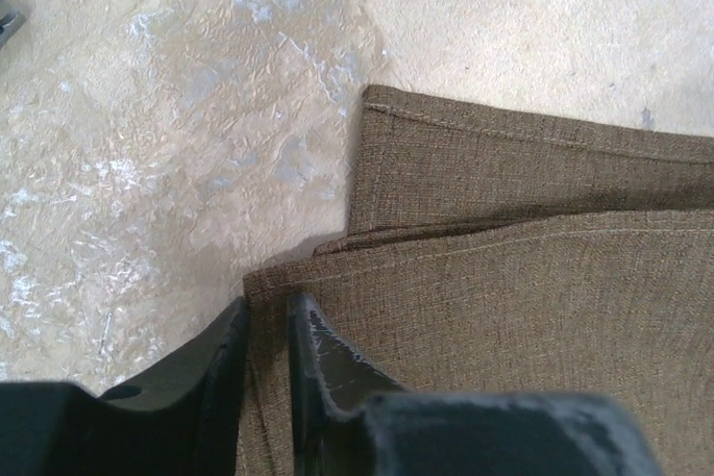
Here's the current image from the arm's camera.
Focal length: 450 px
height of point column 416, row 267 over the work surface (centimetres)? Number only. 0.0
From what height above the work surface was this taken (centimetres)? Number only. 14.8
